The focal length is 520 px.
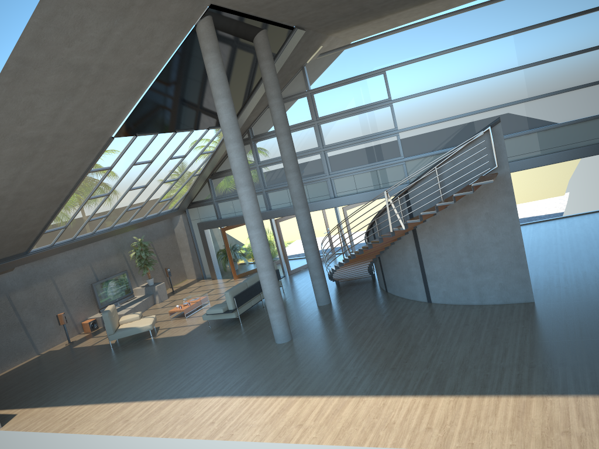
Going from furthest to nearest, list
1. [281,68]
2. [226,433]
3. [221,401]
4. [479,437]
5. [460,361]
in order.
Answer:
[281,68] → [221,401] → [460,361] → [226,433] → [479,437]

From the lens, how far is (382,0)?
43.1 ft

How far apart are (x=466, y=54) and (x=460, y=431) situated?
1131 cm

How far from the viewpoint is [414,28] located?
48.9ft

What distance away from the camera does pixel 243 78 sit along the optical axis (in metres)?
14.0

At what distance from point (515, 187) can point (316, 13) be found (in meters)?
15.9

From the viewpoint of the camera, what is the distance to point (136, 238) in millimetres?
19313

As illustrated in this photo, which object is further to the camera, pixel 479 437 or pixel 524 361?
pixel 524 361

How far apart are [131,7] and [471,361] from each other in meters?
8.09

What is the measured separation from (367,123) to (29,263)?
35.9ft

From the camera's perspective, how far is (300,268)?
1797cm

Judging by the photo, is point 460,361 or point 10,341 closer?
point 460,361

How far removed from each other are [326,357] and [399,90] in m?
8.86

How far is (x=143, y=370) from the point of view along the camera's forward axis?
11.6m

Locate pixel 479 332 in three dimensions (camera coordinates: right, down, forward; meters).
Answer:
(3.23, 1.94, 9.31)

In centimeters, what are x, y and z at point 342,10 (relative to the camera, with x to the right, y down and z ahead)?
(109, -541, 1314)

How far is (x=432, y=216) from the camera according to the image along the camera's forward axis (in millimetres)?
10533

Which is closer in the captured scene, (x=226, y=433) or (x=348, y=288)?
(x=226, y=433)

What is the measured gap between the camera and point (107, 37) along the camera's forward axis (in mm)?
8975

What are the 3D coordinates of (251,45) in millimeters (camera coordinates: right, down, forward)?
(-1178, -4375, 12659)

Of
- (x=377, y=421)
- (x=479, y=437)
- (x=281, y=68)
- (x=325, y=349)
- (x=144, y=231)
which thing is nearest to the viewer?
(x=479, y=437)

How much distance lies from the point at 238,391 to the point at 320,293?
4.43 metres

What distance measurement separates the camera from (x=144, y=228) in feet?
64.8
